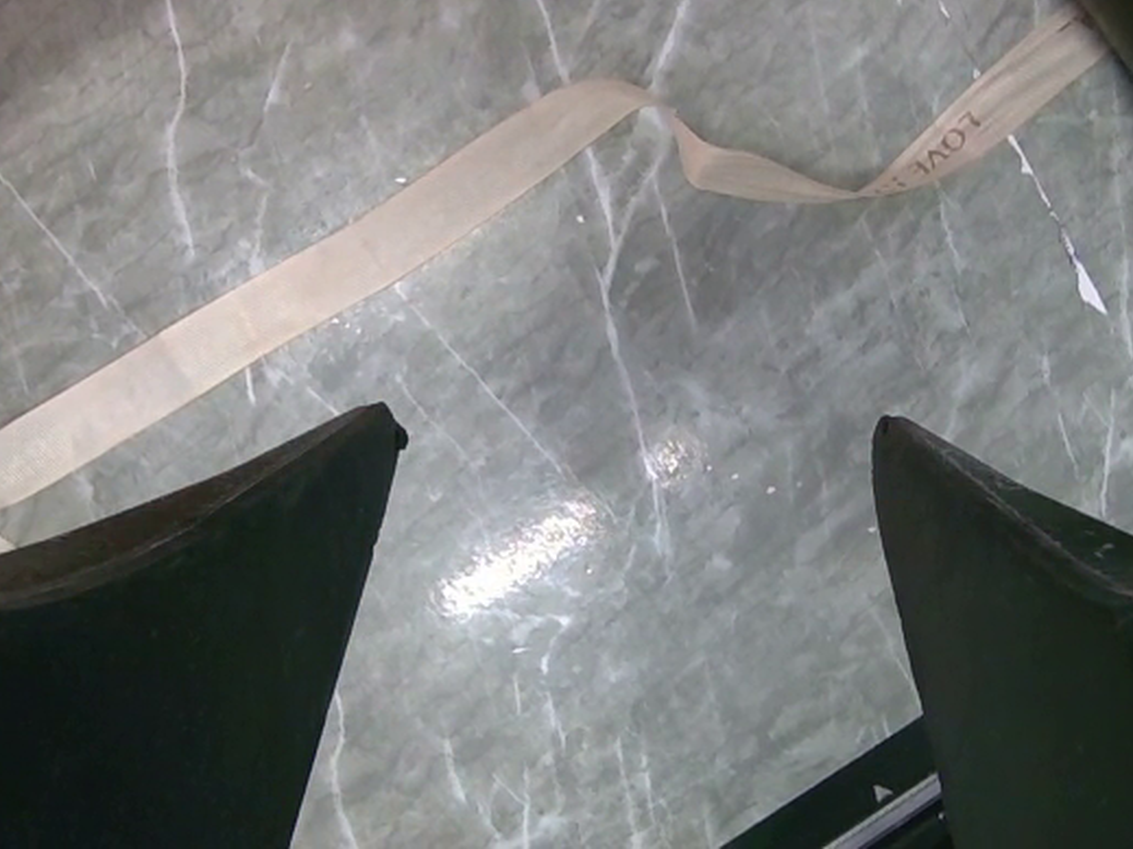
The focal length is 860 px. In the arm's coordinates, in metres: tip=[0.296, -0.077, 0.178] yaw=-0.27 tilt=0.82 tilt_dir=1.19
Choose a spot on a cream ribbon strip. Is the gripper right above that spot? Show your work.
Cream ribbon strip: pixel (356, 260)
Where the gripper would land: (600, 345)
Gap right in the image ≈ -0.086 m
Gap up in the image ≈ 0.030 m
Image right, in the arm's axes = (cos(yaw), sin(yaw)) = (cos(-0.27), sin(-0.27)) = (0.964, -0.267)
Image up, in the arm's axes = (-sin(yaw), cos(yaw)) = (0.267, 0.964)
Move = gap right × image right + gap up × image up = -0.086 × (0.964, -0.267) + 0.030 × (0.267, 0.964) = (-0.075, 0.052) m
Target = tip + move = (0.296, -0.077) + (-0.075, 0.052) = (0.221, -0.025) m
Distance to move = √((-0.075)² + 0.052²) = 0.091 m
Lined up (within 0.02 m)? 0.091 ≥ 0.02, so no
